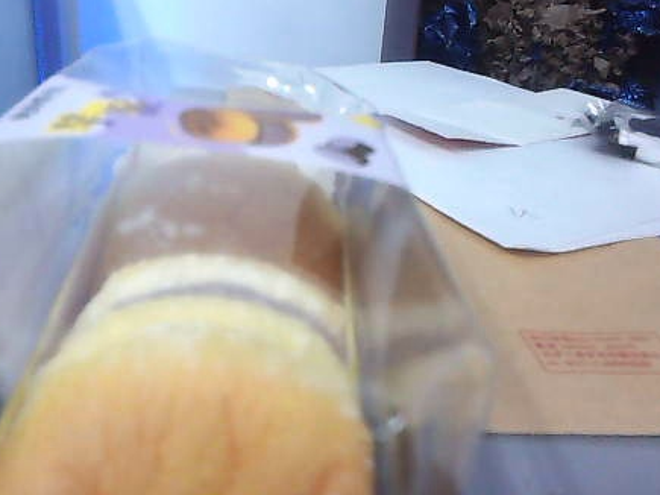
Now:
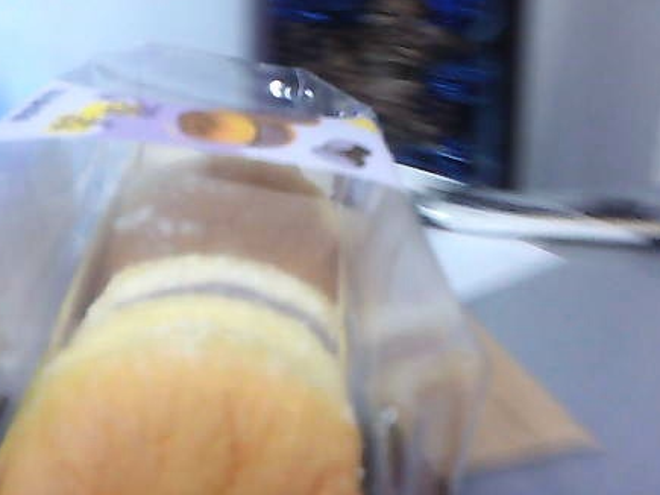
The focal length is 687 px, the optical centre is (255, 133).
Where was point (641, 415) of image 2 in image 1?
out of view
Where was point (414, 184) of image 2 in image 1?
[591, 107]
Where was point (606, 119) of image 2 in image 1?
out of view
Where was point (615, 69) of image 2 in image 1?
out of view
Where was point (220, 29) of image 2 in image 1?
out of view
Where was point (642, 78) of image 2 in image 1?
out of view
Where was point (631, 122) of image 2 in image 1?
out of view
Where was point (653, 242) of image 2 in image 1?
out of view
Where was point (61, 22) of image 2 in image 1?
out of view
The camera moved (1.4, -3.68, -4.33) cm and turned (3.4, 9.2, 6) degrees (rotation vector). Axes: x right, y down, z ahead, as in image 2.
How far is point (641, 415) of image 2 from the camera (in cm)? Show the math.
Same point in image 1: out of view, so can't triangulate
Depth ≈ 22.8 cm
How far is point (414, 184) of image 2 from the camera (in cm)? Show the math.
Same point in image 1: (591, 107)
Lens distortion: small
Corrected for the turn = (591, 107) rotated by (-3.4, -9.2, -6) degrees = (461, 121)
Disparity in y = 121 - 184 = -63 px
Pixels from centre = 121 - 133 = -12 px
Depth = (focal length * move down - pixels from centre * move ahead) / disparity = (687 * (-3.68) - (-12) * (-4.33)) / (-63) = (-2528.16 - 51.96) / (-63) = -2580.12 / (-63) = 41.0 cm
